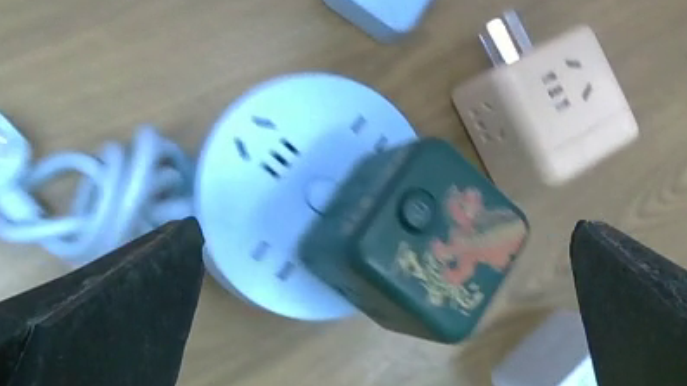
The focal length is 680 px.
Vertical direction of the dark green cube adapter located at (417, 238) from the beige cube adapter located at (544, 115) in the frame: down
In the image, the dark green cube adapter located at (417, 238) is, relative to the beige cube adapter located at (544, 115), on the left.
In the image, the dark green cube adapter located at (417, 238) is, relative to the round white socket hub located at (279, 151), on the right.
